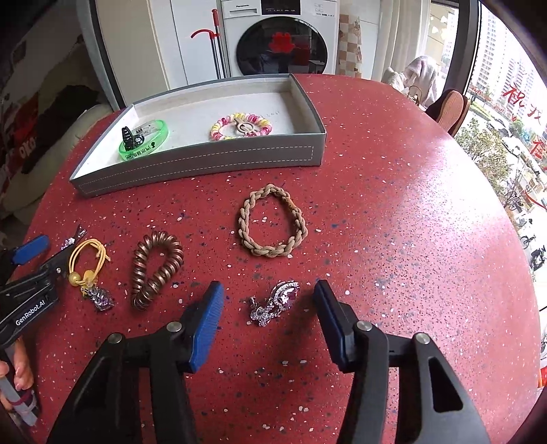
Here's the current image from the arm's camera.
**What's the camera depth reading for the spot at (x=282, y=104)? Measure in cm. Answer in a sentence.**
The range from the camera to the spot at (x=282, y=104) is 26.1 centimetres.

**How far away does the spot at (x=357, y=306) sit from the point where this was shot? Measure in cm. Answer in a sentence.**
Along the camera's viewing axis, the spot at (x=357, y=306) is 12.0 centimetres out.

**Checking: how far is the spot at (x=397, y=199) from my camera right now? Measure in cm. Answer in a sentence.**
The spot at (x=397, y=199) sits 16.4 centimetres from the camera.

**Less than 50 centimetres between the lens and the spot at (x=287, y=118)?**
yes

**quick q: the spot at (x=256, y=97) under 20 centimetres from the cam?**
no

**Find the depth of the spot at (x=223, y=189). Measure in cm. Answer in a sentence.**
Looking through the camera, the spot at (x=223, y=189) is about 17.9 centimetres away.

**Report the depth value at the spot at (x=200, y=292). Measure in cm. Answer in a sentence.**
Relative to the camera, the spot at (x=200, y=292) sits at a depth of 13.0 centimetres.

